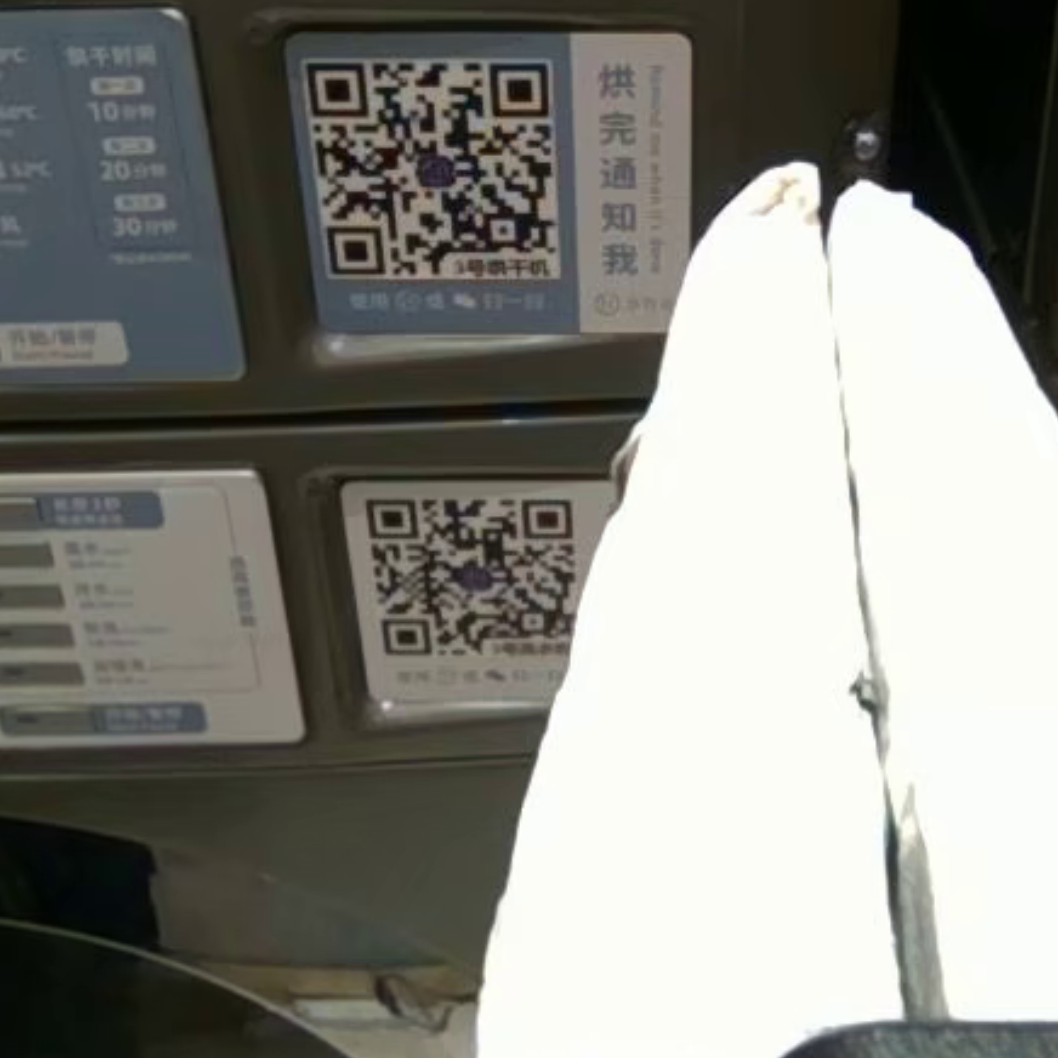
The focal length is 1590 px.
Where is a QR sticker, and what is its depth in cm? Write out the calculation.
Pixel: (435, 132)
Opposite edges: (311, 169), (559, 169)
Span in pixels = 559 - 311 = 248 px
Physical span ≈ 6.3 cm
Distance = focal length · physical span / span in pixels = 1590 · 6.3 / 248 = 40.4 cm
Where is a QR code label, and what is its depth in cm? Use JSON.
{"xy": [467, 544], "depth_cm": 47.5}
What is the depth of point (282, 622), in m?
0.480
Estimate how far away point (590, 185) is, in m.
0.415
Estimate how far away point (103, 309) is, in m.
0.422
